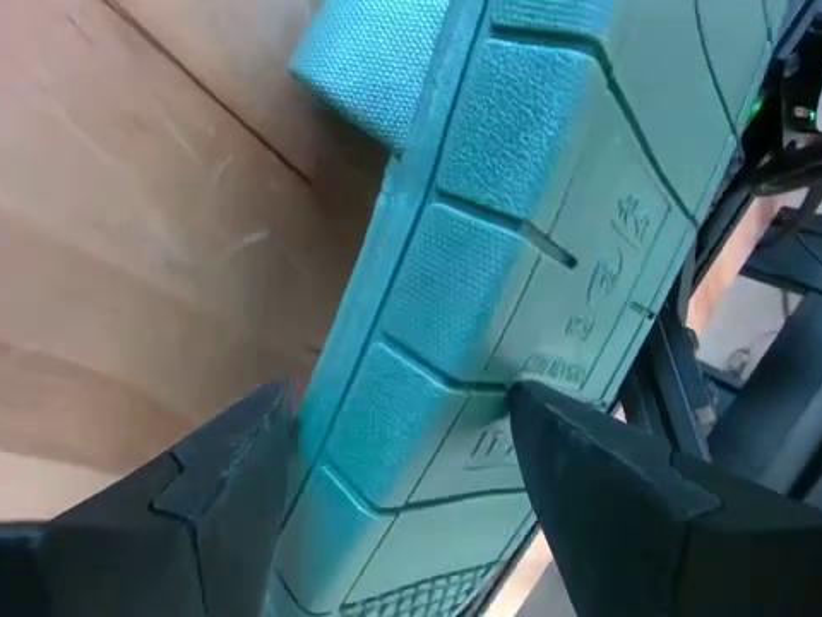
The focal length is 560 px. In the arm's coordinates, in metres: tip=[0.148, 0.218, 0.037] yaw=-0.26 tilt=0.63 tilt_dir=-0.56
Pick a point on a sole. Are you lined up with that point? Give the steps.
Sole: at (504, 345)
Where the gripper would land, going straight down: (419, 404)
Error right in the image: about 0.009 m
Error up in the image: about 0.018 m
Image right, in the arm's axes = (cos(yaw), sin(yaw)) = (cos(-0.26), sin(-0.26)) = (0.966, -0.257)
Image up, in the arm's axes = (-sin(yaw), cos(yaw)) = (0.257, 0.966)
Move = error right * image right + error up * image up = 0.009 * (0.966, -0.257) + 0.018 * (0.257, 0.966) = (0.013, 0.015) m
Target = tip + move = (0.148, 0.218) + (0.013, 0.015) = (0.161, 0.233) m
Length of the move = sqrt(0.013^2 + 0.015^2) = 0.01985 m
Lined up (within 0.02 m)? 0.01985 < 0.02, so yes
